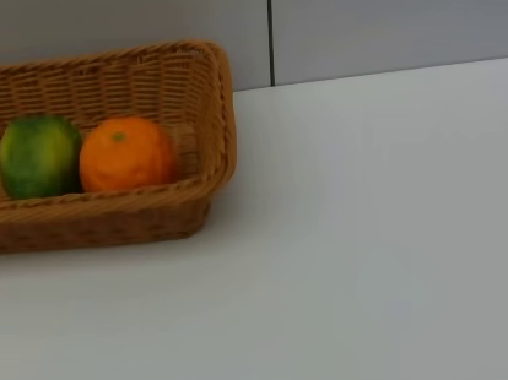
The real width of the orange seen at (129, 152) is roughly 6.8 centimeters.
